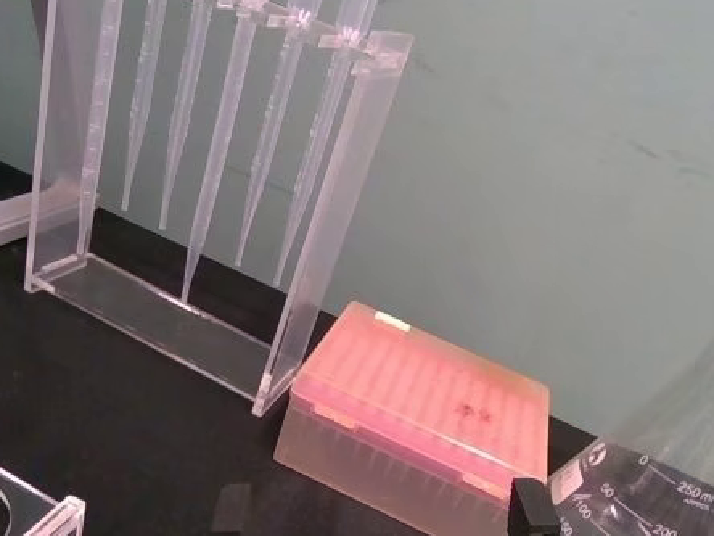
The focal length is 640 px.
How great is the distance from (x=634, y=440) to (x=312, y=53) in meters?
0.517

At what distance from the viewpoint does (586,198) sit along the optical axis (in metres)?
0.634

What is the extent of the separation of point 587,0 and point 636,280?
0.884ft

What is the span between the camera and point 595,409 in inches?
28.00

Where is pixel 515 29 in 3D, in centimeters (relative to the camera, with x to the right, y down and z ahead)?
(14.6, -21.9, 60.1)

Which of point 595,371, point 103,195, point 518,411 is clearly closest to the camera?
point 518,411

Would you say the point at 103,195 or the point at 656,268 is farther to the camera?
the point at 103,195

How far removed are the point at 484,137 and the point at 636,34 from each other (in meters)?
0.156

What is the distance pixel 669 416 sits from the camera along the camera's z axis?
0.857 feet

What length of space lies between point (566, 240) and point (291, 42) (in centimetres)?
45.8

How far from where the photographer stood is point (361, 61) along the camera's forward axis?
0.846 ft

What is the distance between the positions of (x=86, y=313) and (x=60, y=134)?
9.7cm

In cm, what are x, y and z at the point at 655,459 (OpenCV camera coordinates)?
(12.2, 7.9, 25.9)

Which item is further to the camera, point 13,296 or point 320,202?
point 13,296

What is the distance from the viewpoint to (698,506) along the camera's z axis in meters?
0.253

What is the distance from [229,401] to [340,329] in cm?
6.9

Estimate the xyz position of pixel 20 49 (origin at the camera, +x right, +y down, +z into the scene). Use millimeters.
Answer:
(-413, -268, 772)

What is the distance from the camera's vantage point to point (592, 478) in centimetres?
27.3

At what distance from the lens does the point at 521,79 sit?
2.017ft

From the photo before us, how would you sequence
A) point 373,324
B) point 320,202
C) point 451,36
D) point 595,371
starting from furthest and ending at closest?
point 595,371
point 451,36
point 373,324
point 320,202

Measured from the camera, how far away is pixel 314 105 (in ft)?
2.251

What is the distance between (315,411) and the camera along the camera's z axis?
0.901ft

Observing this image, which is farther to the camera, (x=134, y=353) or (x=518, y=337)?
(x=518, y=337)
